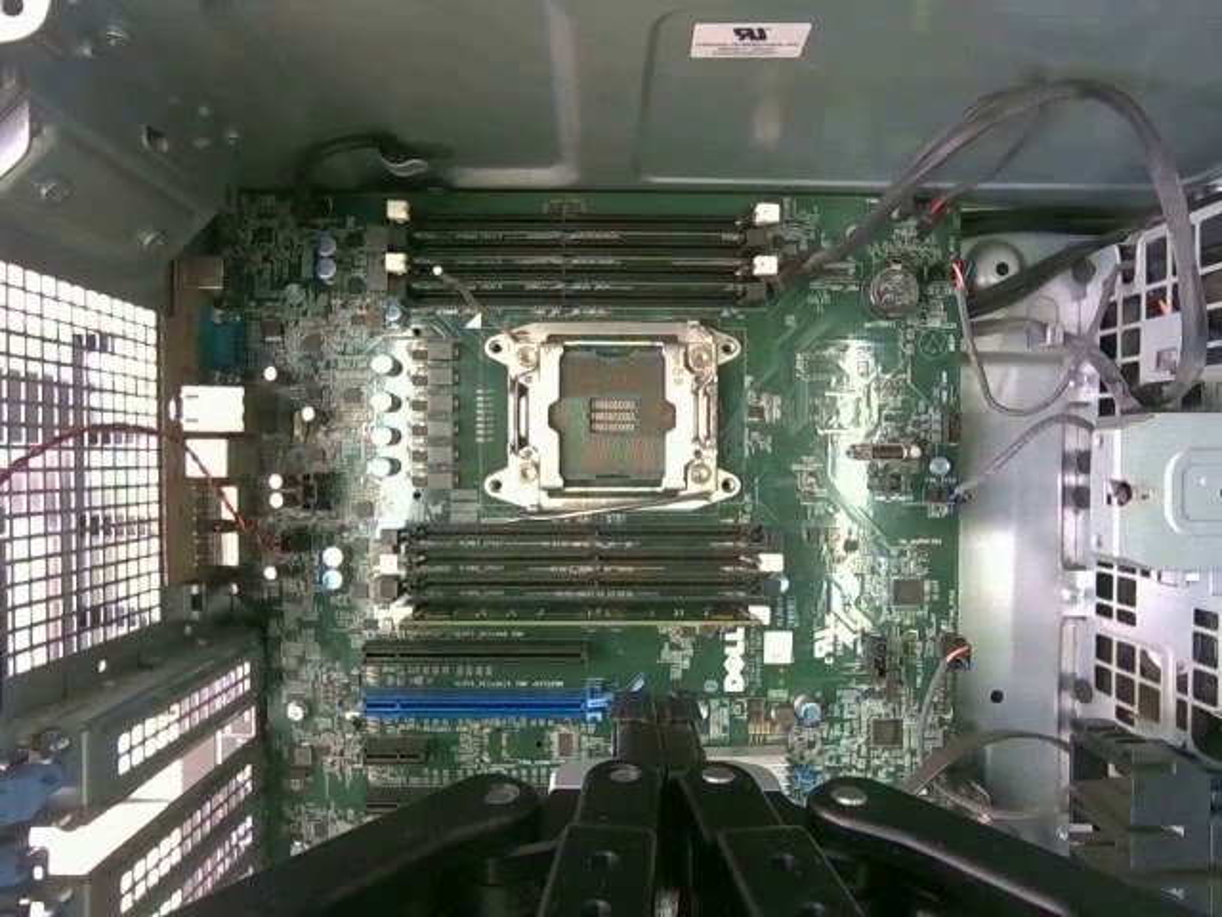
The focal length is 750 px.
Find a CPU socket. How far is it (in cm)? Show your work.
Pixel: (613, 400)
Edges: (507, 418), (716, 415)
Size in the image = √((716 − 507)² + (418 − 415)²) = 209 px
Real size ≈ 8.4 cm
Depth = focal length × real size / size in the image = 750 × 8.4 / 209 = 30.1 cm
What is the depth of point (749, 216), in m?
0.297
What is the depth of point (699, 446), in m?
0.305
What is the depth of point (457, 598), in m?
0.306
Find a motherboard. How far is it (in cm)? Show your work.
Pixel: (583, 457)
Edges: (259, 524), (956, 510)
Size in the image = √((956 − 259)² + (524 − 510)²) = 697 px
Real size ≈ 28.8 cm
Depth = focal length × real size / size in the image = 750 × 28.8 / 697 = 31.0 cm
